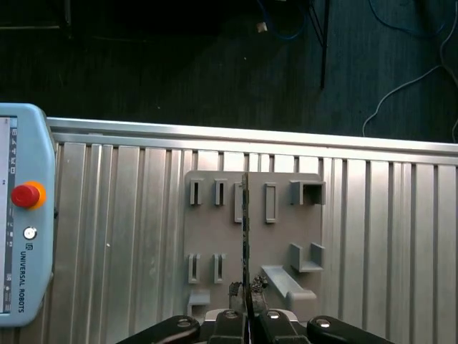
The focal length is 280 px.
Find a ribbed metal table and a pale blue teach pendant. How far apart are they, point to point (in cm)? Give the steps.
Ribbed metal table: at (122, 236), depth ≈ 41.6 cm
Pale blue teach pendant: at (22, 236), depth ≈ 36.8 cm
Gap across the image ≈ 11.4 cm
Depth gap = 41.6 − 36.8 = 4.8 cm
Distance = √(gap across the image² + depth gap²) = √(11.4² + 4.8²) = 12.4 cm
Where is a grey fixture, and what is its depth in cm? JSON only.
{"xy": [214, 236], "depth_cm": 42.2}
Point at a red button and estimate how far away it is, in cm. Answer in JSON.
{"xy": [25, 196], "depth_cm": 35.1}
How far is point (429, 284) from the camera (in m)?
0.451
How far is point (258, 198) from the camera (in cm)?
42.8
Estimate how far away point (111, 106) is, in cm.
120.8
